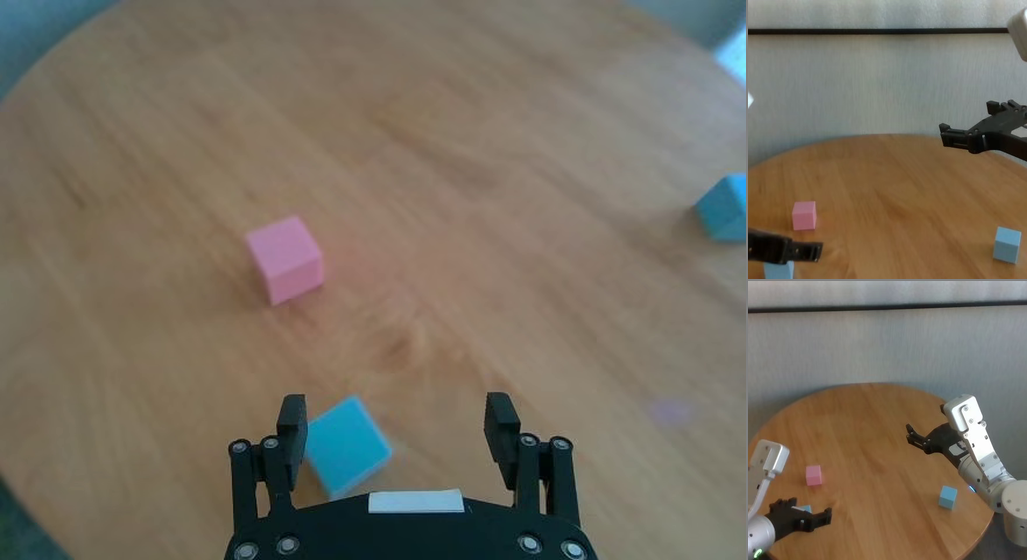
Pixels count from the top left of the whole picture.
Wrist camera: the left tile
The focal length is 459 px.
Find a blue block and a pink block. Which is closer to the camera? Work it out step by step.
Blue block: at (346, 443), depth ≈ 19.1 cm
Pink block: at (286, 258), depth ≈ 23.4 cm
Comparison: 19.1 < 23.4
Closer to the camera: blue block
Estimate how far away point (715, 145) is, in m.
0.345
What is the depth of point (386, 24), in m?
0.396
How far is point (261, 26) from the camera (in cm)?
38.5
